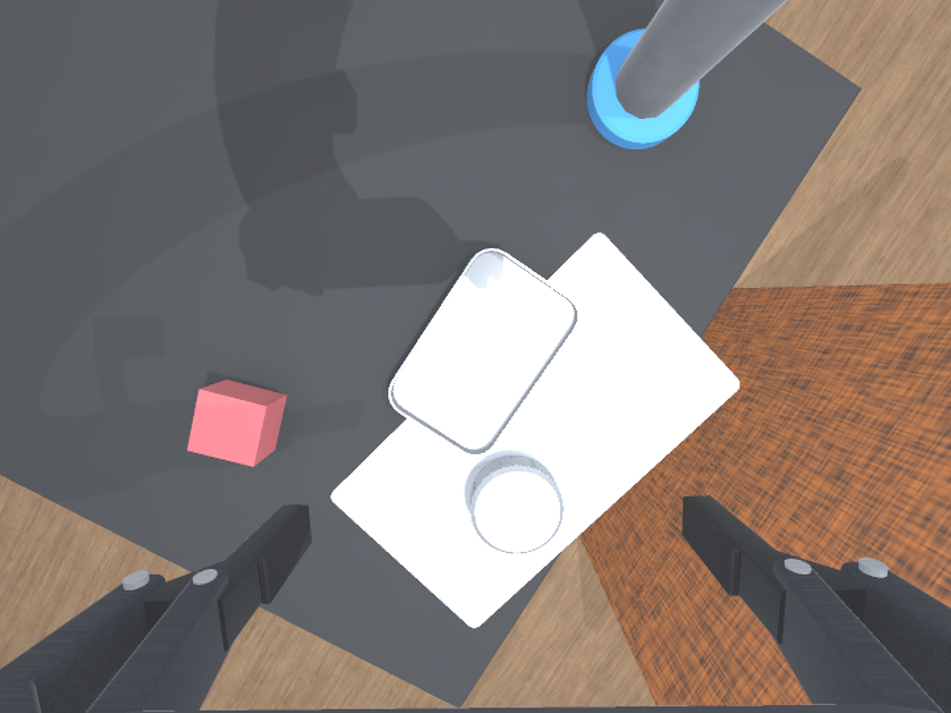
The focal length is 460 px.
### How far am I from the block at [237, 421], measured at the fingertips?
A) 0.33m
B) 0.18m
A

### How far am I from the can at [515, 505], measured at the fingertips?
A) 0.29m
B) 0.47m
A

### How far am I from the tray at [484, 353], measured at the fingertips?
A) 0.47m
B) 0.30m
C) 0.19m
B

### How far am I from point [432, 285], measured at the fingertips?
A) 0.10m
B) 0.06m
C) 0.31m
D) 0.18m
C

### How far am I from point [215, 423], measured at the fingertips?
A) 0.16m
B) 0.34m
B

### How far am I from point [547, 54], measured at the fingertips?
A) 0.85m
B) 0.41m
B

